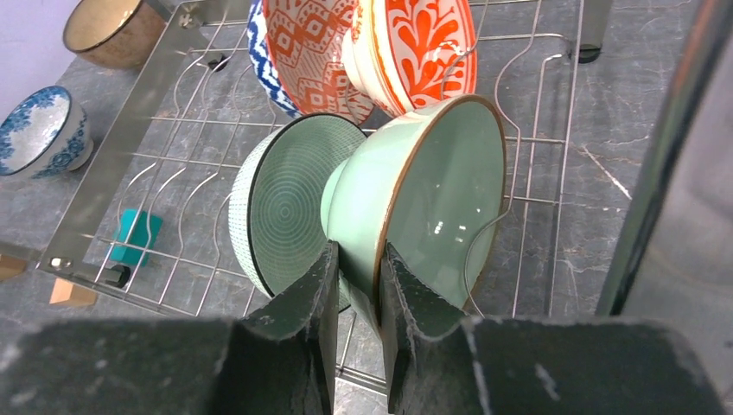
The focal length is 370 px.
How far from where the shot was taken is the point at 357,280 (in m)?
0.134

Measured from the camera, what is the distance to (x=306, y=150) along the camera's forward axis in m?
0.190

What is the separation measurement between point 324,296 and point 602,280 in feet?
0.690

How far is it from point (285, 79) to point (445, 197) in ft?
0.390

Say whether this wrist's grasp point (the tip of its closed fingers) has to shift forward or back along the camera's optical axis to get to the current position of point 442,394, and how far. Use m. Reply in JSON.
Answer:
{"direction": "back", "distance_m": 0.107}

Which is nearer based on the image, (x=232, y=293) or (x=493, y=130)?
(x=493, y=130)

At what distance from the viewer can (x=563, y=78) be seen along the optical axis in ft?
0.955

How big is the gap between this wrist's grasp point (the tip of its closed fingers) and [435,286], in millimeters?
65

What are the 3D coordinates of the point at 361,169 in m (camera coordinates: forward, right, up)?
(0.144, -0.001, 0.015)

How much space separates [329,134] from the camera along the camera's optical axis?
0.663 feet

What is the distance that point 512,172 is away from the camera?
27.5 cm

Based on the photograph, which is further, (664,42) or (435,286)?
(664,42)

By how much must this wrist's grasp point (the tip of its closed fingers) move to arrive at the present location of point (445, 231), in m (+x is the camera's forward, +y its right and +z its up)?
(0.054, 0.046, 0.004)

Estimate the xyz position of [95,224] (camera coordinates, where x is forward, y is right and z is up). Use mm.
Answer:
(324, -235, -14)

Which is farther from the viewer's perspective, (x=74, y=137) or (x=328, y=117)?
(x=74, y=137)

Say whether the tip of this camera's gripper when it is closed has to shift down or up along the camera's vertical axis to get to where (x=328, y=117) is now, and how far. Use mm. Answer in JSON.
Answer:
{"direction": "up", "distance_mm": 66}

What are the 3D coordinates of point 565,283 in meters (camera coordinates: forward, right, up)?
(0.236, 0.128, -0.047)

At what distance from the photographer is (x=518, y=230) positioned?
10.15 inches

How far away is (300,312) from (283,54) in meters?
0.191

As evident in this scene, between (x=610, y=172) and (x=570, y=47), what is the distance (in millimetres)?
115

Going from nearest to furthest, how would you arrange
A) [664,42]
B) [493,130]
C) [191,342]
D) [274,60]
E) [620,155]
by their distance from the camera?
[191,342], [493,130], [274,60], [620,155], [664,42]

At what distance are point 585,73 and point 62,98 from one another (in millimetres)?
561

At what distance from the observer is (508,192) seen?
0.270 m

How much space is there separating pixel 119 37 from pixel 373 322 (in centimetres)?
47.1

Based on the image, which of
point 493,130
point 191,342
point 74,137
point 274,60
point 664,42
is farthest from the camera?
point 74,137

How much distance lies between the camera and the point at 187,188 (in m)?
0.380

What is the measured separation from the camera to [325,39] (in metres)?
0.273
